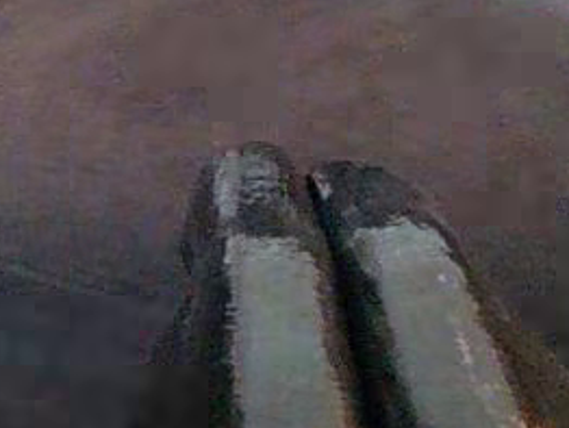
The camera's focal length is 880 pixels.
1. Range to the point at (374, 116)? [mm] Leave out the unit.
334
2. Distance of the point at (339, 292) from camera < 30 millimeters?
no
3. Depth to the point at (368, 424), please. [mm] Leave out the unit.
62
